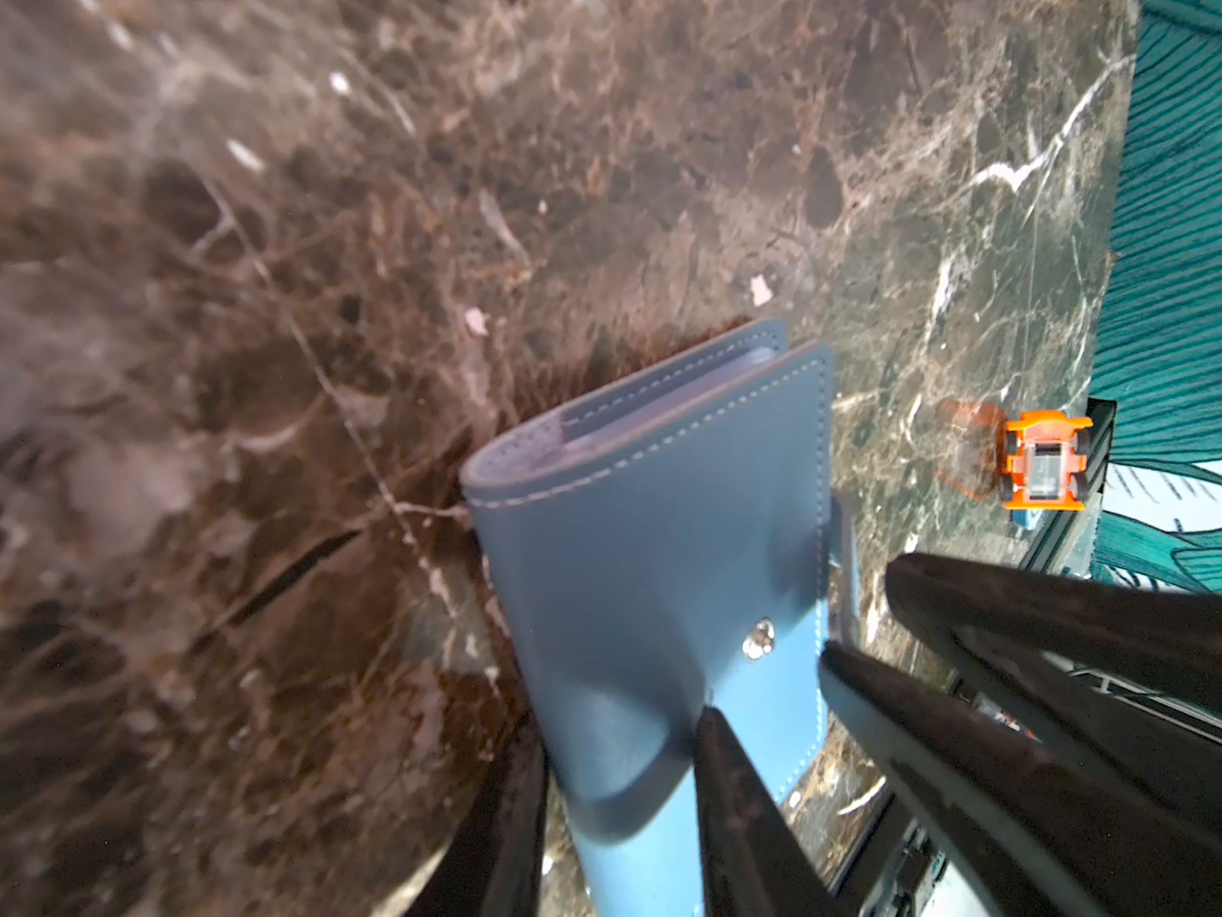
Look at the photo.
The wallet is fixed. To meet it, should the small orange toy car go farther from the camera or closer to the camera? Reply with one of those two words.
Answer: closer
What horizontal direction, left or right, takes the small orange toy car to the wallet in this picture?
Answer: left
